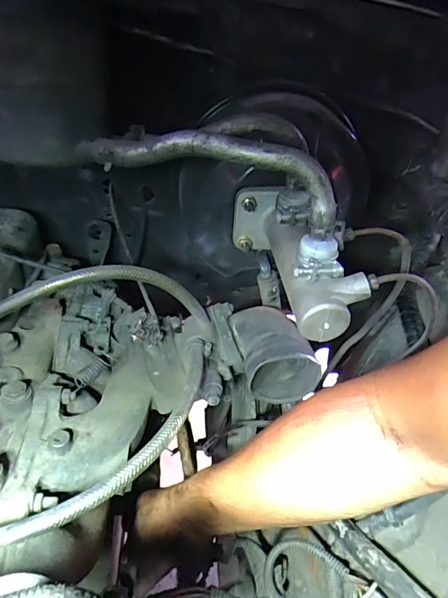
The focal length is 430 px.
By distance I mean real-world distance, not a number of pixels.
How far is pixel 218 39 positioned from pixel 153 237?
0.291 m

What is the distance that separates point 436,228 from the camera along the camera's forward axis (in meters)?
0.459

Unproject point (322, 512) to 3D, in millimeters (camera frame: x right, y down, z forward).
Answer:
(80, 174, 349)

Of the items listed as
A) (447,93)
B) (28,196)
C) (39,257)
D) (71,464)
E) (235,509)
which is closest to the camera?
(71,464)

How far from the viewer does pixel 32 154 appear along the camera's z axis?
1.022 ft

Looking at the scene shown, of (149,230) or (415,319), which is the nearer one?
(415,319)

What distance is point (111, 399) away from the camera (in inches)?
16.33

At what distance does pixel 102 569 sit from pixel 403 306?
51.7 centimetres

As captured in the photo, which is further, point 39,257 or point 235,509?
point 39,257

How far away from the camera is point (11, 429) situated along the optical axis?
0.363m

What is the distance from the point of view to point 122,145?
0.999ft

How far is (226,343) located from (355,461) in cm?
15.8

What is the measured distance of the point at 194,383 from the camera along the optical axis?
0.363 metres

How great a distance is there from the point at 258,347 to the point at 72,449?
0.179 m

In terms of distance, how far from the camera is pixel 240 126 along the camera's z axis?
316mm

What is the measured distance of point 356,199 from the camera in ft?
1.539

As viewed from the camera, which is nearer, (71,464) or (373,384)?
(373,384)

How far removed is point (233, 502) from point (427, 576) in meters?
0.166

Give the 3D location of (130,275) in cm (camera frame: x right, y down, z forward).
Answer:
(-7.7, -1.9, 35.6)

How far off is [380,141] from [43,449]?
1.529 feet

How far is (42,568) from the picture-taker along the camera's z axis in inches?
11.76

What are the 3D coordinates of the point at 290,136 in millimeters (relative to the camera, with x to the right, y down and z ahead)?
(51, -125, 330)

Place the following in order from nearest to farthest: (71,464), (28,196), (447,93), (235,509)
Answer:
(71,464)
(235,509)
(447,93)
(28,196)
